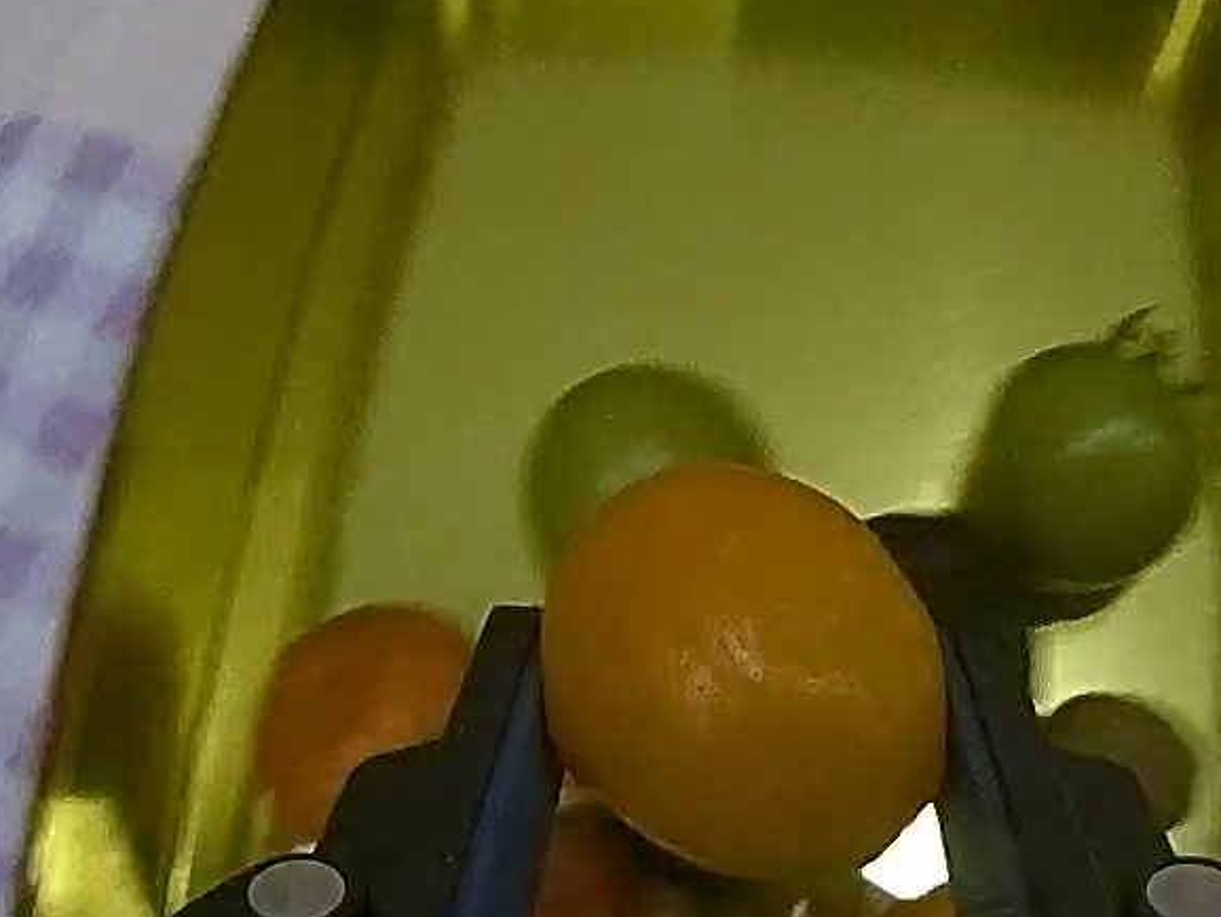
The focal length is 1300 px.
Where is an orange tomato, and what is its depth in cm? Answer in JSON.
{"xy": [736, 651], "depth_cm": 10.1}
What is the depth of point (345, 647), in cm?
16.5
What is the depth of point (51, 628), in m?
0.194
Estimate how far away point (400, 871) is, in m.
0.079
